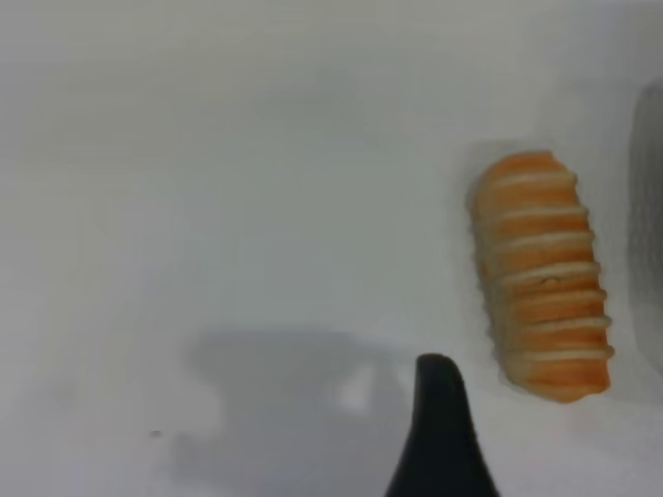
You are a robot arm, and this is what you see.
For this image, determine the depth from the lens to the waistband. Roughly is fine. Not visible
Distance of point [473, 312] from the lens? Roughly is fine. 16 inches
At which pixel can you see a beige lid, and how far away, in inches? Can't see any beige lid
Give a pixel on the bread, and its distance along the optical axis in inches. [541, 273], 14 inches
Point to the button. Can't see any button
